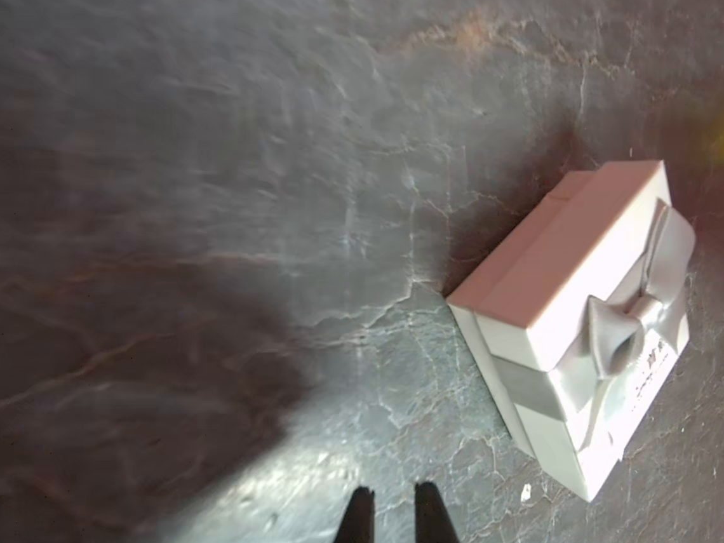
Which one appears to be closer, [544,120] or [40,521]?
[40,521]

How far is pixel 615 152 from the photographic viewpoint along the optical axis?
17.8 centimetres

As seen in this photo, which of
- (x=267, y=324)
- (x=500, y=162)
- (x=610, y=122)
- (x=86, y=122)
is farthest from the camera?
(x=610, y=122)

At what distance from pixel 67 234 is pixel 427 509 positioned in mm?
82

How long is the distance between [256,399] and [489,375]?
0.244 feet

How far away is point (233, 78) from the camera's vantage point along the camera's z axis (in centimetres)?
9.2

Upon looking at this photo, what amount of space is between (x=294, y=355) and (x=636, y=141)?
180mm

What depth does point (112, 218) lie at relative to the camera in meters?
0.084

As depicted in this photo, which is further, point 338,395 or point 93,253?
point 338,395

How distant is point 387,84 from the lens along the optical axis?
4.41 inches

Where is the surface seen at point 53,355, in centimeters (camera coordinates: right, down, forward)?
(-5.5, 1.4, 8.2)

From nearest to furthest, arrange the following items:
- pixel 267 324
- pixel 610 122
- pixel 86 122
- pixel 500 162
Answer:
1. pixel 86 122
2. pixel 267 324
3. pixel 500 162
4. pixel 610 122

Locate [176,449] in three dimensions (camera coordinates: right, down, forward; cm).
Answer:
(-3.9, 3.6, 9.6)

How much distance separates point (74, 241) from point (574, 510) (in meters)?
0.220

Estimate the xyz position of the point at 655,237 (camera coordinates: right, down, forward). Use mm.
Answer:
(90, -10, 124)

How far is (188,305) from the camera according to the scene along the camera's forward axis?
9.3 centimetres

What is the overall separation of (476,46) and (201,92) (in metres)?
0.083

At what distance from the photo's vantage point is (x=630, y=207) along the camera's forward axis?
0.118 metres

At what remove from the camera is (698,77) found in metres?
0.216

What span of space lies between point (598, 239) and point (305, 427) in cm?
9.2

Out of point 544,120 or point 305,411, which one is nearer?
point 305,411

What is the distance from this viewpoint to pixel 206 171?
92 mm

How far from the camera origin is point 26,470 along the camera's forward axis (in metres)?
0.082
